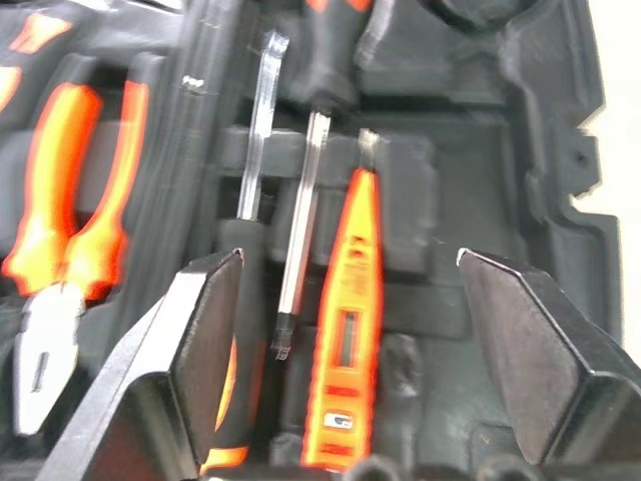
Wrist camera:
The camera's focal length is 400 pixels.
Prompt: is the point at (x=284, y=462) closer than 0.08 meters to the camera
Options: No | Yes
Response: No

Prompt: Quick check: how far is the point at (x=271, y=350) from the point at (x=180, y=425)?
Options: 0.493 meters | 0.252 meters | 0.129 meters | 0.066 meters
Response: 0.066 meters

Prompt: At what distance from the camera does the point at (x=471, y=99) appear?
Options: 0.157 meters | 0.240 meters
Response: 0.157 meters

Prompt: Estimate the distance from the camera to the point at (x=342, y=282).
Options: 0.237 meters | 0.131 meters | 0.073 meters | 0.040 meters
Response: 0.131 meters

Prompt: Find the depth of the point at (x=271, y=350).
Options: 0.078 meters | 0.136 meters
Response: 0.136 meters

